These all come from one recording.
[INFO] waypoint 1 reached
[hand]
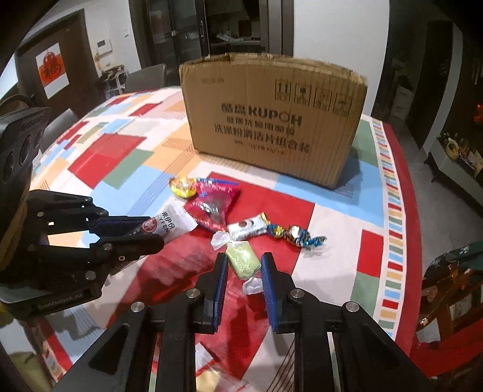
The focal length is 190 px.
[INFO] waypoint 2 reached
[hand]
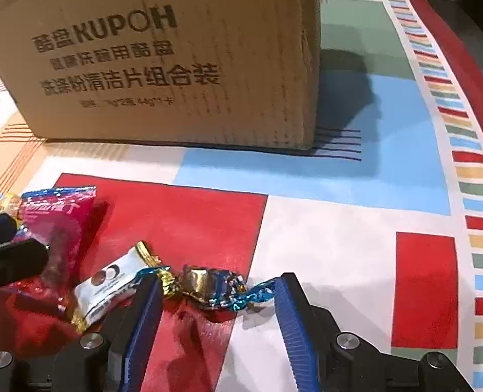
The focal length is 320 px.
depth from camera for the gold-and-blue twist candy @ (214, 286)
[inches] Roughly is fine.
5
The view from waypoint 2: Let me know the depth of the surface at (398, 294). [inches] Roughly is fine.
5
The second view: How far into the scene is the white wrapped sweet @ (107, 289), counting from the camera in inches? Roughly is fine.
6
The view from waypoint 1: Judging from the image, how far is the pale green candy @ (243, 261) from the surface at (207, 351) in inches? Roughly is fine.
4
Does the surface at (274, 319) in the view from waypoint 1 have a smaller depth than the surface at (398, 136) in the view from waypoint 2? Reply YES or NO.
YES.
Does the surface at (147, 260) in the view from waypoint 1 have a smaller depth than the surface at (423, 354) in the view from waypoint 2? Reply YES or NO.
NO.
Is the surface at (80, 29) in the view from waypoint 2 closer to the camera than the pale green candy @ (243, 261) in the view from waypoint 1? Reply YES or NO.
NO.
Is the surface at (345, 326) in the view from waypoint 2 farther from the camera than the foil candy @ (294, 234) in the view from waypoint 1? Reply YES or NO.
NO.
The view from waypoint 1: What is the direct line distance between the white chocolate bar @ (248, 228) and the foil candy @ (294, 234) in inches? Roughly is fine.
2
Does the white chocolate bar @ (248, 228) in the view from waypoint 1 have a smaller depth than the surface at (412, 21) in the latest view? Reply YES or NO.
YES.
